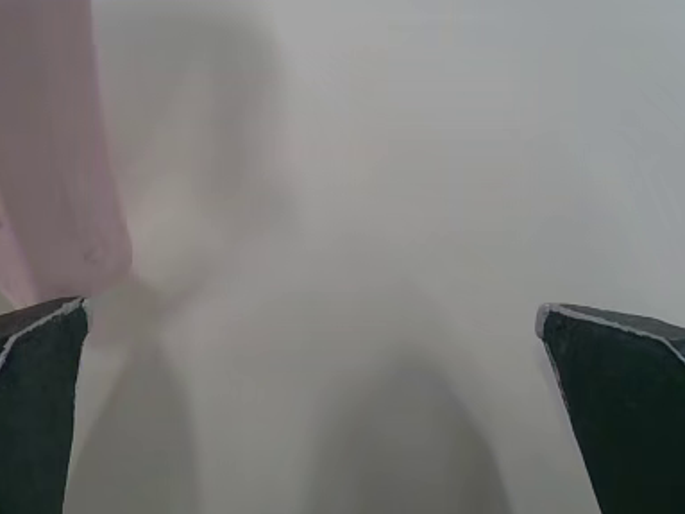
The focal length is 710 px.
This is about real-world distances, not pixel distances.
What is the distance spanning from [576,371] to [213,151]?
101 millimetres

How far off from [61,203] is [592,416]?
0.246ft

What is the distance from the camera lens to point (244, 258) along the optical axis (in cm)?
14.4

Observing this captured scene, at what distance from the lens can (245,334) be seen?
0.131m

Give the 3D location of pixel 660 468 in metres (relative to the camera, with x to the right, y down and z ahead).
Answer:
(0.033, 0.022, 0.078)

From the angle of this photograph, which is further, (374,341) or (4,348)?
(374,341)

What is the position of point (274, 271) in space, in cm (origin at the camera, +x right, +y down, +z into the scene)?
(-1.4, 0.3, 14.3)

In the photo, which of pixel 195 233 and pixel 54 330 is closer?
pixel 54 330

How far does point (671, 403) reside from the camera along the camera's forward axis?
0.077 metres

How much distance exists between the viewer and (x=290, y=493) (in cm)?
11.3

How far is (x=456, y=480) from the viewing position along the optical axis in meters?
0.117

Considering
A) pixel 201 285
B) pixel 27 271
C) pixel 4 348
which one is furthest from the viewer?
pixel 201 285

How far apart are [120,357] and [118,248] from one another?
0.088 ft

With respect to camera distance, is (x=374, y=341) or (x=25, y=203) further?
(x=374, y=341)

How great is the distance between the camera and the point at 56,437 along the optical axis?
0.080 metres

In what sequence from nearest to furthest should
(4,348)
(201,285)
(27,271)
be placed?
(4,348), (27,271), (201,285)

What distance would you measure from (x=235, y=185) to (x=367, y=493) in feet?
0.248

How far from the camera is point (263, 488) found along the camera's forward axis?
112 mm

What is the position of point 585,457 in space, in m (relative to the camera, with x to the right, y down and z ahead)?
(0.031, 0.026, 0.094)

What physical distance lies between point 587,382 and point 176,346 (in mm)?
70

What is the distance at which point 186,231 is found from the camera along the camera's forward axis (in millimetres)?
146

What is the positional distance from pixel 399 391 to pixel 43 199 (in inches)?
2.73

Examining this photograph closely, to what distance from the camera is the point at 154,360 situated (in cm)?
12.4
